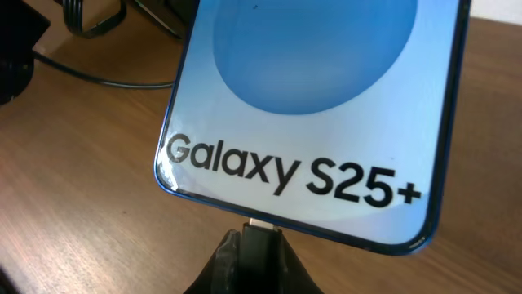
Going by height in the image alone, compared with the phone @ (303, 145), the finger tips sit lower.
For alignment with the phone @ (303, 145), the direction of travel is right.
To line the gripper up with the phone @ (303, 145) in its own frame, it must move 41 millimetres up.
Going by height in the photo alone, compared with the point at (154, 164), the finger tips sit lower.
